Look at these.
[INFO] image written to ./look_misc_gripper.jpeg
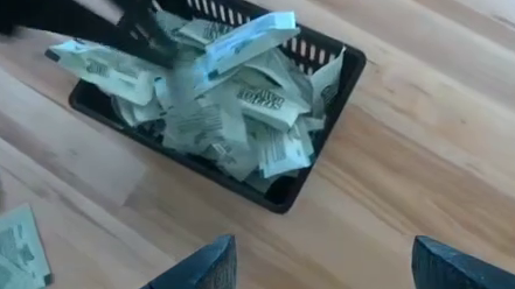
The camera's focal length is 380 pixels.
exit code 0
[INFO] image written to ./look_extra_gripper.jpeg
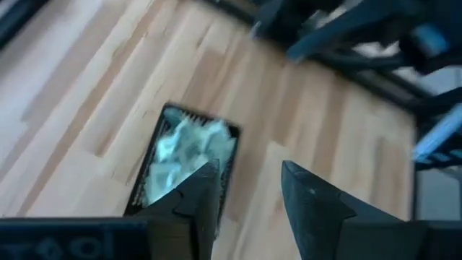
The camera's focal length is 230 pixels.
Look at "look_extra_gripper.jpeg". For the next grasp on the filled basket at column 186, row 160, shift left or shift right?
For the filled basket at column 186, row 160, it's left.
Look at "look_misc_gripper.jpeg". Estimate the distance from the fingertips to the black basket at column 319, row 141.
5.0 inches in a straight line.
